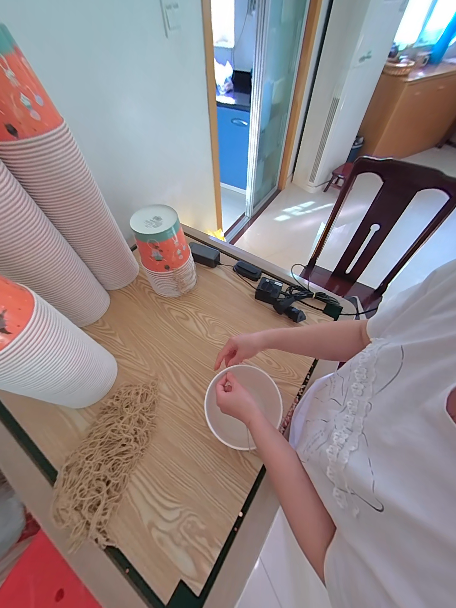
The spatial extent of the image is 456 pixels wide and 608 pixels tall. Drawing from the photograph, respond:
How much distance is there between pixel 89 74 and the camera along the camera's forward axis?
0.97m

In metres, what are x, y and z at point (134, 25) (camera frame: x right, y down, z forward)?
(-0.349, -1.040, 0.822)

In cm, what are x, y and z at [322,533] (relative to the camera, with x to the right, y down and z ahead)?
(12.6, 30.8, 29.5)

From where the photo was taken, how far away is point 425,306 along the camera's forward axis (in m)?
0.28

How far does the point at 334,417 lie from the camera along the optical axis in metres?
0.32

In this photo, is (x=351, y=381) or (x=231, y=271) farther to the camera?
(x=231, y=271)

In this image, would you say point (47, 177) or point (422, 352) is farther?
point (47, 177)

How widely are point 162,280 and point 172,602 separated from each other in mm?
703

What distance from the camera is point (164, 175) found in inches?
51.40

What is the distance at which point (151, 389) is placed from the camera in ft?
1.96

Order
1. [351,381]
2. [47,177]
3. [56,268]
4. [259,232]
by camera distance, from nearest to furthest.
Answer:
1. [351,381]
2. [47,177]
3. [56,268]
4. [259,232]

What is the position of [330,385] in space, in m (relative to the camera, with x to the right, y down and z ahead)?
(0.181, 0.145, 0.390)

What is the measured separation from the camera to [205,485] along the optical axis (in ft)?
1.63

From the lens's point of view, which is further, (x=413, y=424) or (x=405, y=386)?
(x=405, y=386)

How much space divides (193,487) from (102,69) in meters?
1.58

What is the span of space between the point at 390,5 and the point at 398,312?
2550 mm

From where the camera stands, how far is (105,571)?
0.42m

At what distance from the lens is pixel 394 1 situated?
1.48 meters

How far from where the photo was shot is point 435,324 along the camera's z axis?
251mm

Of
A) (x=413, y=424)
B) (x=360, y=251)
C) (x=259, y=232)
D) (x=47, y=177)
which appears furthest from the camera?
(x=259, y=232)

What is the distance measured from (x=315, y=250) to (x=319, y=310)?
629mm

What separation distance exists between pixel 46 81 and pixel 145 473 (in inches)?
64.74

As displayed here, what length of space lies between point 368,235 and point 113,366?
48.44 inches
